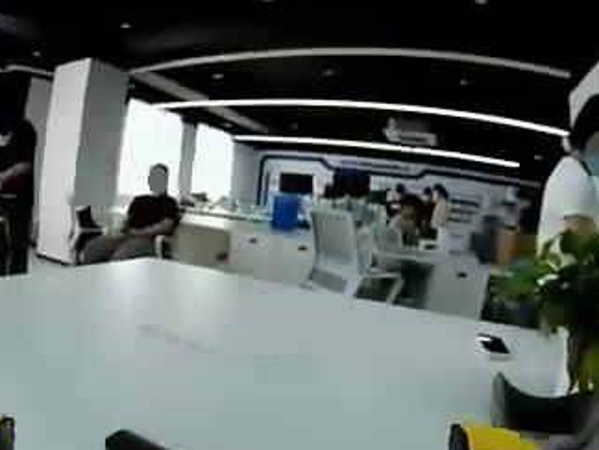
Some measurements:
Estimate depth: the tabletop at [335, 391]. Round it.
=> ~0.5 metres.
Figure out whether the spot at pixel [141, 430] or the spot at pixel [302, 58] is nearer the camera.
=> The spot at pixel [141, 430].
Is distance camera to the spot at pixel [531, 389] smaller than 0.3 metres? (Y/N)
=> N.
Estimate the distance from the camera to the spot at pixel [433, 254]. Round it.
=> ~2.6 metres.
